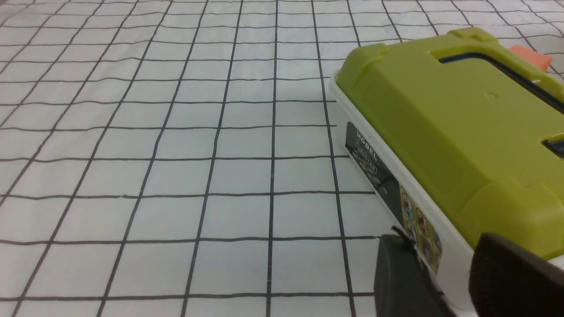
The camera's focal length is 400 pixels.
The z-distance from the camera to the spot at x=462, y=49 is 24.8 centimeters.
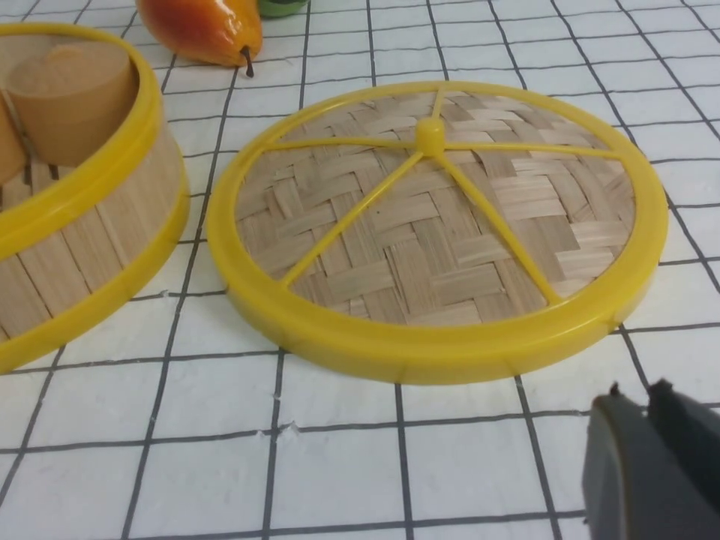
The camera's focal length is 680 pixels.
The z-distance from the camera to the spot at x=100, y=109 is 33.8 centimeters.
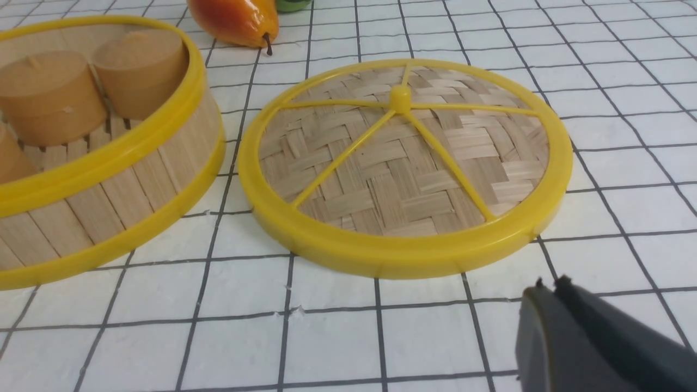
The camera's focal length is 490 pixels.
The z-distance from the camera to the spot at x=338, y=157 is 29.9 centimeters.
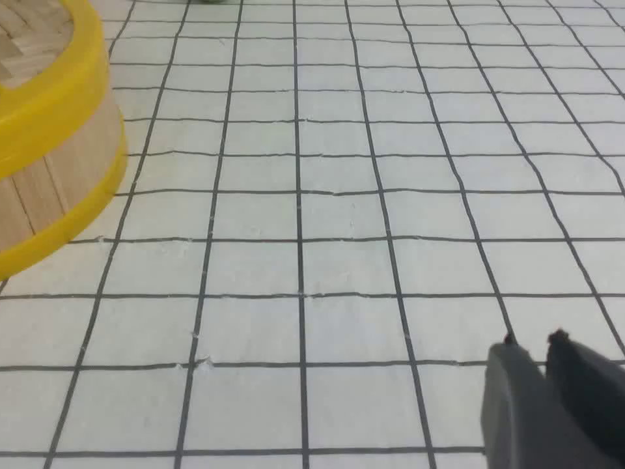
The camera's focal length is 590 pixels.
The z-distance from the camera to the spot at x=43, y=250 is 29.3 centimeters.
